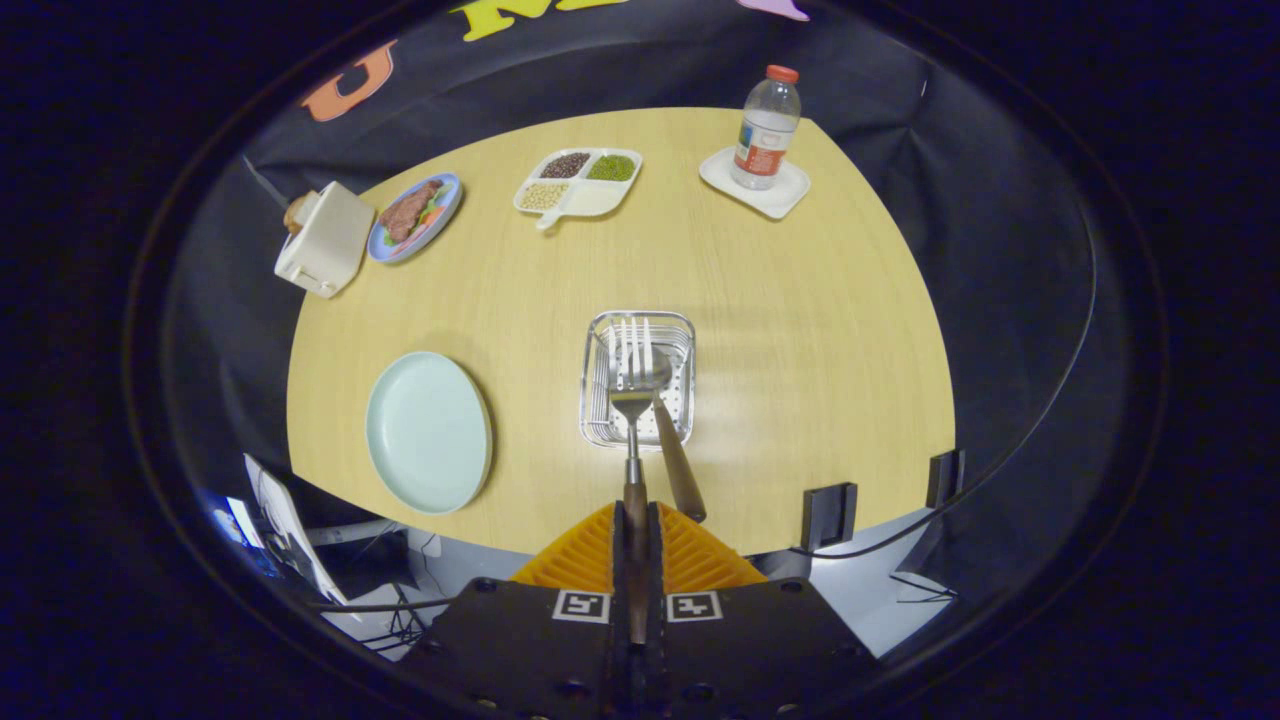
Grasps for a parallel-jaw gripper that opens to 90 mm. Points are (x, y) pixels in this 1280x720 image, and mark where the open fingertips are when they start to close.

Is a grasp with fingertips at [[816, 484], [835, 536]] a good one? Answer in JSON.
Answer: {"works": false, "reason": "finger_hits_object"}

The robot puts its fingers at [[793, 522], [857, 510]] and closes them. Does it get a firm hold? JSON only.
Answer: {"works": true}

